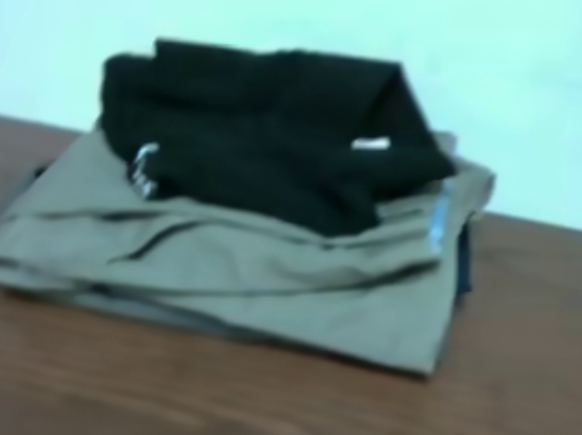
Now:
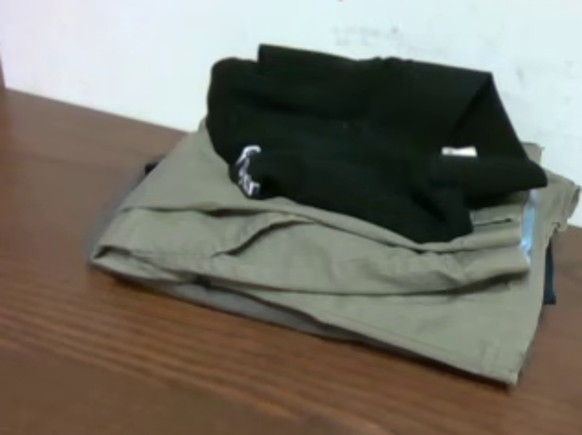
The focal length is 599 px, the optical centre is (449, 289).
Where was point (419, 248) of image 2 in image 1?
[328, 243]
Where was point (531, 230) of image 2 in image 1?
[442, 219]
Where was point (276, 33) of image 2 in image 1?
[173, 26]
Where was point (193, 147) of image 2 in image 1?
[87, 149]
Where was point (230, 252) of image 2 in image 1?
[128, 257]
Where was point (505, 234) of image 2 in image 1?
[414, 224]
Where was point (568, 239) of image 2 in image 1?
[485, 226]
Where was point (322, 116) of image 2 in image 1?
[225, 112]
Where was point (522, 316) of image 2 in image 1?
[434, 306]
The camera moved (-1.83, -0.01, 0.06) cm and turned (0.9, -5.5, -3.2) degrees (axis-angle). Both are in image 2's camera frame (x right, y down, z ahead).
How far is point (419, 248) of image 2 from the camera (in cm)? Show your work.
Same point in image 1: (328, 243)
Lens distortion: small
Corrected for the turn = (328, 243) rotated by (-0.9, 5.5, 3.2) degrees = (389, 248)
Parallax in x = 389 - 419 = -30 px
Pixels from centre = 389 - 449 = -60 px
Depth = (focal length * move right - pixels from centre * move ahead) / parallax = (599 * (-1.83) - (-60) * 0.06) / (-30) = (-1096.17 - (-3.6)) / (-30) = -1092.57 / (-30) = 36.4 cm
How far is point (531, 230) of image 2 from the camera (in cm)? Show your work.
Same point in image 1: (442, 219)
Lens distortion: small
Corrected for the turn = (442, 219) rotated by (-0.9, 5.5, 3.2) degrees = (503, 230)
Parallax in x = 503 - 531 = -28 px
Pixels from centre = 503 - 449 = 54 px
Depth = (focal length * move right - pixels from centre * move ahead) / parallax = (599 * (-1.83) - 54 * 0.06) / (-28) = (-1096.17 - 3.24) / (-28) = -1099.41 / (-28) = 39.3 cm
